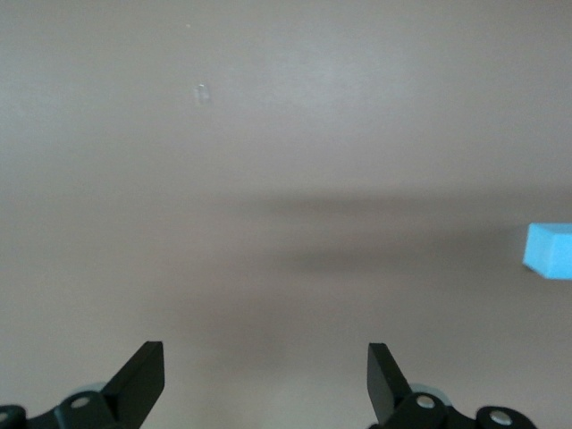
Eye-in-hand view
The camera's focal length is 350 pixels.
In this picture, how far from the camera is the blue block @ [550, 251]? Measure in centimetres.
46.1 cm.
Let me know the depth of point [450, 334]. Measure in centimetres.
55.0 cm.
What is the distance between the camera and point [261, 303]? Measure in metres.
0.572 m.
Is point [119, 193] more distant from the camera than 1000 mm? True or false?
False.
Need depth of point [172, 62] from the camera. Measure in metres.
0.496 m.
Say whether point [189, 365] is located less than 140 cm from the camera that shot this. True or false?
True.
